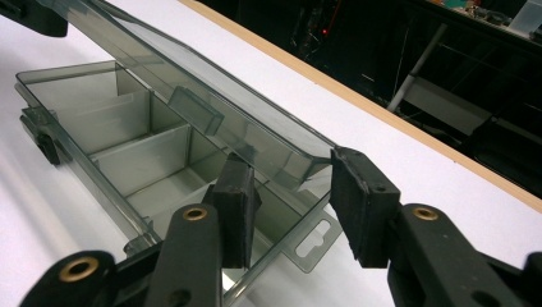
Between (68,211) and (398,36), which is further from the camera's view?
(398,36)

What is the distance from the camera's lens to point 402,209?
0.071m

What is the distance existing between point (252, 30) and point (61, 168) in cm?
154.2

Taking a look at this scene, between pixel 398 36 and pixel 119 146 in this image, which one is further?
pixel 398 36

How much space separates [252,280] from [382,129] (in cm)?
27.5

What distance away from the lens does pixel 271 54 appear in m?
0.495

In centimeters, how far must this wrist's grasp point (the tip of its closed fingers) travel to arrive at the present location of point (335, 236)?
6.7

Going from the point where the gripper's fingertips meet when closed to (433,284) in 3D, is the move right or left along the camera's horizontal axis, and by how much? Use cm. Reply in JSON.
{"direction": "right", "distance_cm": 2.2}

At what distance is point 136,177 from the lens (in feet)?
0.577

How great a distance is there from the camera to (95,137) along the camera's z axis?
19.2 cm

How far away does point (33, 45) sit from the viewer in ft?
0.929

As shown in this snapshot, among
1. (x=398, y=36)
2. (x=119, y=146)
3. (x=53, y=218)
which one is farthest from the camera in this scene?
(x=398, y=36)

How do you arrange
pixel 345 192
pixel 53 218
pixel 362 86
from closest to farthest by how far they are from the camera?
pixel 345 192 → pixel 53 218 → pixel 362 86

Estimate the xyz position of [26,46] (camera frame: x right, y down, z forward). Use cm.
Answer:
(-24.5, -10.7, 27.7)

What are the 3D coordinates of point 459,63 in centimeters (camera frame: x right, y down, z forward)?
(105.6, -50.0, 153.9)

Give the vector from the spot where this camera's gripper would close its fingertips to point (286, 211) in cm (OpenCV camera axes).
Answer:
(0.1, 2.7, 4.7)

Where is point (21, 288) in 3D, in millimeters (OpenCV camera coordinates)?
(-117, 64, 130)

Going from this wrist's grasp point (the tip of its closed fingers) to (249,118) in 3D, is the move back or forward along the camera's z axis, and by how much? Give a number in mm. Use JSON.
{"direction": "back", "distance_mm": 18}

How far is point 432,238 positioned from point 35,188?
20.8 cm

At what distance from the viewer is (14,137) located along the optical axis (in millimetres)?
192

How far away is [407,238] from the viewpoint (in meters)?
0.064

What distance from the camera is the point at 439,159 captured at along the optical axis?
0.319m

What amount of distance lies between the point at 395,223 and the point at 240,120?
0.057m

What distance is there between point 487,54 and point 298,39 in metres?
1.025

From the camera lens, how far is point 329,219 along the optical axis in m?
0.166

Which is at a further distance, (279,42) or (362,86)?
(362,86)

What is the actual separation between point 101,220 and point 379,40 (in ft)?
5.971
